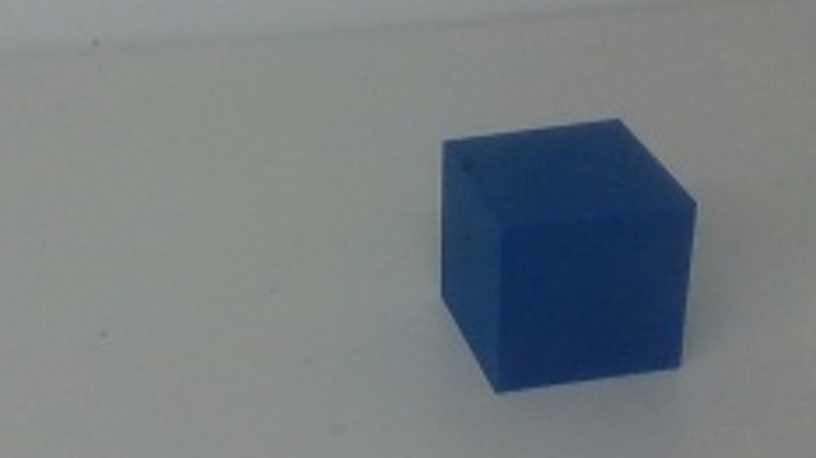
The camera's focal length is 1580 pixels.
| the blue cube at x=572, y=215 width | 68 millimeters |
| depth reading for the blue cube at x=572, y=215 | 393 millimeters |
